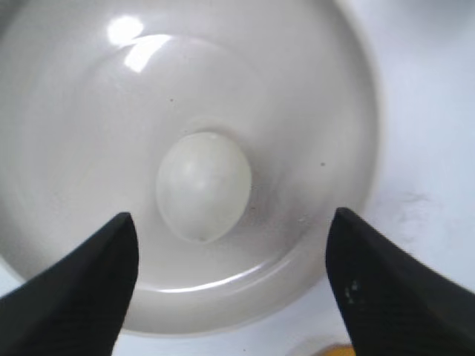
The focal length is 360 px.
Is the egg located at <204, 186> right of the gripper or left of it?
left
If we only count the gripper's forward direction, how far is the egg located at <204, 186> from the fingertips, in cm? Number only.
9.8
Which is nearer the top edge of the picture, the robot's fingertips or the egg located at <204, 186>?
the egg located at <204, 186>
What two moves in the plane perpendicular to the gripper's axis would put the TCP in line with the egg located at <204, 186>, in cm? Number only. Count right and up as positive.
[-1.7, -3.1]
